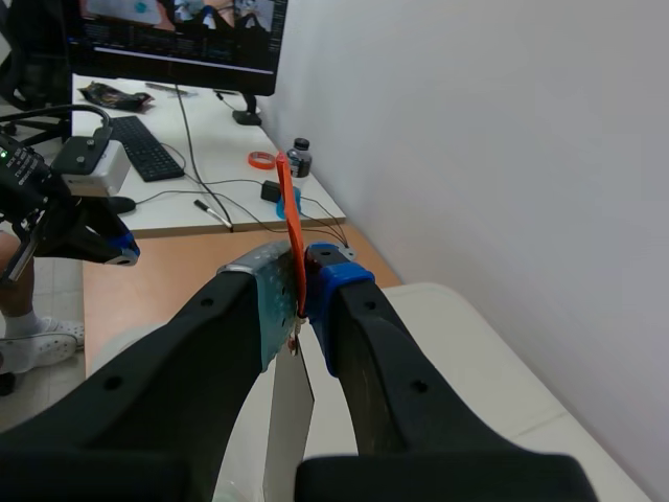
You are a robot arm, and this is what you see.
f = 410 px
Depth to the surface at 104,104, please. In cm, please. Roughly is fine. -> Somewhere near 138 centimetres.
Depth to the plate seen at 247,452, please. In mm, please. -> About 400 millimetres from the camera.
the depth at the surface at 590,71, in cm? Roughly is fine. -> 59 centimetres, roughly.
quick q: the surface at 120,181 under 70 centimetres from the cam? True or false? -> true
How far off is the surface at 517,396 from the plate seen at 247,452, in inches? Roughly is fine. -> approx 14 inches
